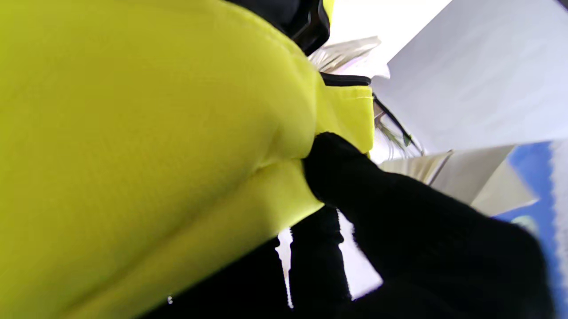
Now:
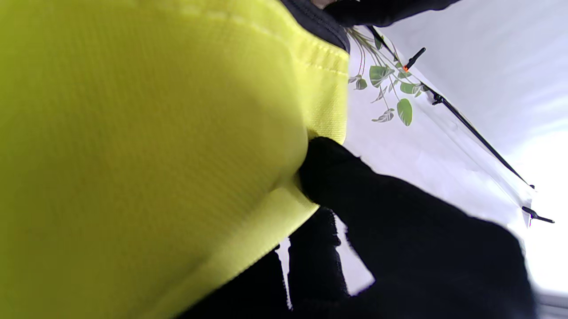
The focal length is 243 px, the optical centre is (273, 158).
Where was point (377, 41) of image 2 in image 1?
[405, 137]
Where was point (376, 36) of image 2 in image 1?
[405, 132]
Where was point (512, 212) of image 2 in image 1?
out of view
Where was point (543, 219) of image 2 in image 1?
out of view
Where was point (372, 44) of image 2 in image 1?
[401, 139]
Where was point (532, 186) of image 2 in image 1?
out of view
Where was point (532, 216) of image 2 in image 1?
out of view
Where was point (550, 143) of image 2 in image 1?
out of view
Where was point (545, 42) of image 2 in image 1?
out of view
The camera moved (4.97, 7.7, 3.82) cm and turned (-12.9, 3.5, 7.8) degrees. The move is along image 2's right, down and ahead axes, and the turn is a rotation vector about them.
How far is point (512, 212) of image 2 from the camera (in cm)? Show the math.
Match in image 1: out of view, so can't triangulate
Depth: about 82.6 cm
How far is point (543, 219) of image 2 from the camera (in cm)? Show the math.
Match in image 1: out of view, so can't triangulate
Depth: about 84.7 cm
